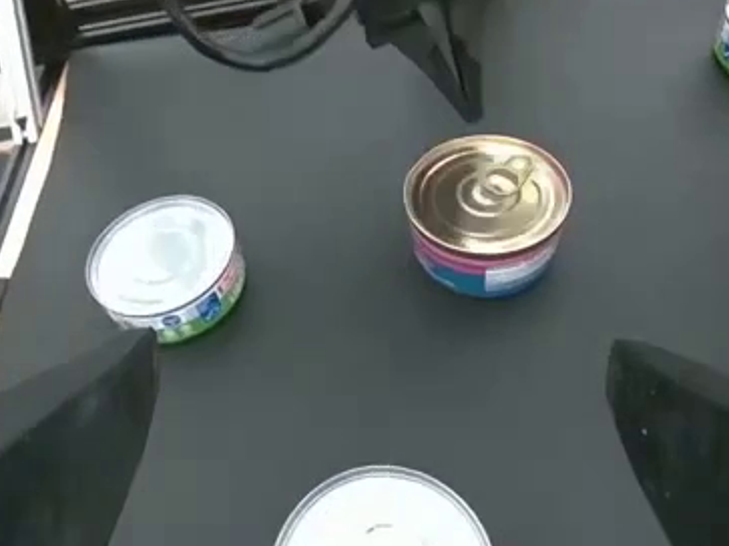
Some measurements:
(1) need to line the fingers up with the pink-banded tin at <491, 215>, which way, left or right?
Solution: Right, judging by the image.
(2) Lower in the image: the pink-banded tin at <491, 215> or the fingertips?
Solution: The fingertips are lower in the image.
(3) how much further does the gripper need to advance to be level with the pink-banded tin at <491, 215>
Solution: That'd be 8.7 in.
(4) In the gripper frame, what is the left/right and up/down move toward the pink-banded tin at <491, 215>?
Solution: Move 2.8 in right and 1.8 in down.
